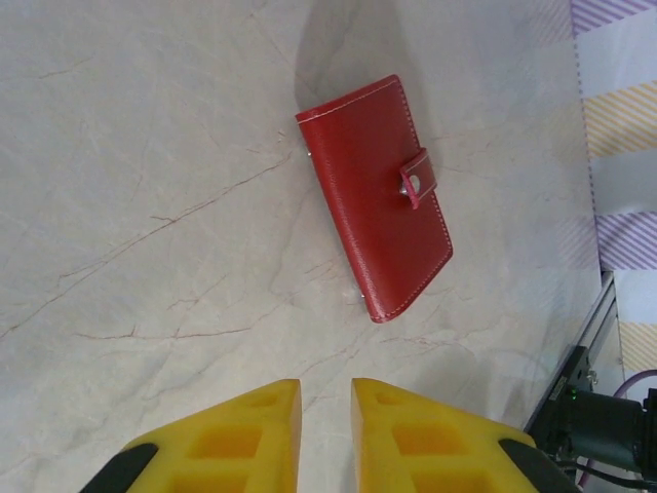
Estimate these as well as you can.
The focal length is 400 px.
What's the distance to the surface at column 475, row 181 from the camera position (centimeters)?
Approximately 30.1 cm.

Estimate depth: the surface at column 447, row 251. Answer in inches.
I'd estimate 9.3 in.

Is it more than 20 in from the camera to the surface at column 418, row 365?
Nope

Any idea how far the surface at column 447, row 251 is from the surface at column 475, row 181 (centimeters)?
Approximately 9.4 cm.

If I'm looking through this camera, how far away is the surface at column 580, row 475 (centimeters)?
I'd estimate 42.0 cm.

